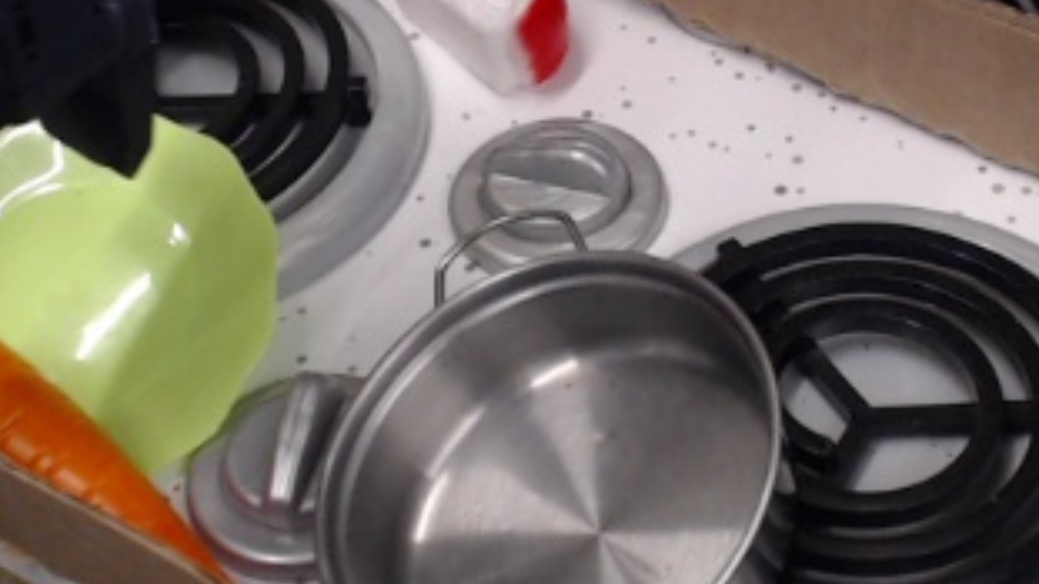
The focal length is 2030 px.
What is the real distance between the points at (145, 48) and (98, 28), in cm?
5.0
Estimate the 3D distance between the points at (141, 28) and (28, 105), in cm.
5.7
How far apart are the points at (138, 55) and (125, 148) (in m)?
0.026
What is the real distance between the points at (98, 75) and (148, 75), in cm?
1.0
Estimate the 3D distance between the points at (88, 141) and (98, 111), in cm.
1.4
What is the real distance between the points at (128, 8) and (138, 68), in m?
0.017
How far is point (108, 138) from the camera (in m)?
0.441
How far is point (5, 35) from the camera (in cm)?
35.3
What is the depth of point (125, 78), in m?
0.423
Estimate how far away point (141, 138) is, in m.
0.440
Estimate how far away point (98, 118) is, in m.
0.438
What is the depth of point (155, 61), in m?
0.429
